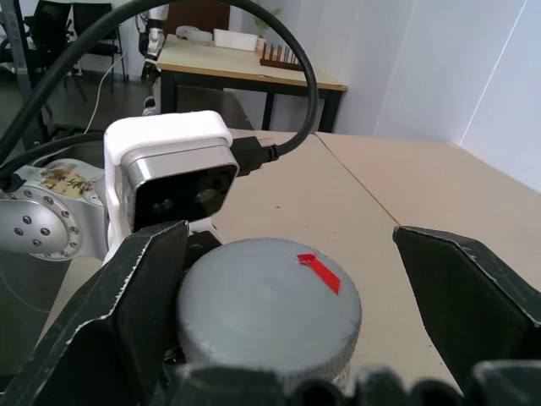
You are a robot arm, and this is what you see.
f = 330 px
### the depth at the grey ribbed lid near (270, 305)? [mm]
79 mm.

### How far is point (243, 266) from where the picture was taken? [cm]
9 cm.

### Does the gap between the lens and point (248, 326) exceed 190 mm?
No.

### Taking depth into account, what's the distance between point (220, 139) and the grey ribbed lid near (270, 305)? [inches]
3 in.

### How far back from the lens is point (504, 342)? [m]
0.06 m.

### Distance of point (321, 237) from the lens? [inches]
16 in.

